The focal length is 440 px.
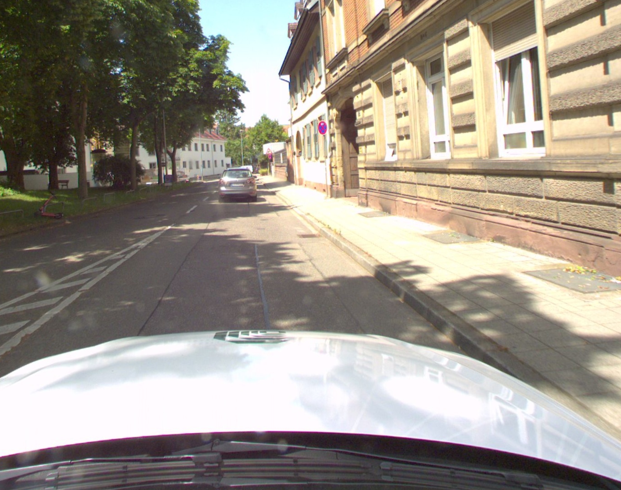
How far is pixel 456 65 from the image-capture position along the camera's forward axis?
784 cm

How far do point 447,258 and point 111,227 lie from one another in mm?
9693

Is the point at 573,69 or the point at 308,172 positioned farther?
the point at 308,172

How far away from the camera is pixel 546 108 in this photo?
5989 millimetres

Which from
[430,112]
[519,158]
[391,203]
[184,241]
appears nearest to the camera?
[519,158]

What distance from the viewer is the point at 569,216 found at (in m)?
5.99

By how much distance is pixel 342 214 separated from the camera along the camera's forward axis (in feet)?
42.3

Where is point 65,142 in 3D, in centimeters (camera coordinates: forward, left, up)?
(3722, 2284, 916)

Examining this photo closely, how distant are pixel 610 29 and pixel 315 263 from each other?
4647 millimetres

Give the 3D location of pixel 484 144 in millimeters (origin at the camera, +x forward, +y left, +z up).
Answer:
(7579, -2791, 1652)

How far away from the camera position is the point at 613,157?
16.8ft

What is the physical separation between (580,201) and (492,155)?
2.06m

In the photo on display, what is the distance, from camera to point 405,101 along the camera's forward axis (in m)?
10.4

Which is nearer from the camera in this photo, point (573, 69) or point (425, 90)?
point (573, 69)

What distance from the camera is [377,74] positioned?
11.7 metres

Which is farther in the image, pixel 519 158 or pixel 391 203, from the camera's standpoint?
pixel 391 203

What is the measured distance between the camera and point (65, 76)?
17132mm

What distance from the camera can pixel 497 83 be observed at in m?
7.42

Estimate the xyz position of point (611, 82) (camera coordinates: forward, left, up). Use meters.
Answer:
(4.98, -3.14, 1.72)

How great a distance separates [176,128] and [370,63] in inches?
1436

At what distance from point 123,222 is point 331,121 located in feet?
29.2

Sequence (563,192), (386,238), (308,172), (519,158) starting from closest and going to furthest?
(563,192)
(519,158)
(386,238)
(308,172)

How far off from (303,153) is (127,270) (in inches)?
842
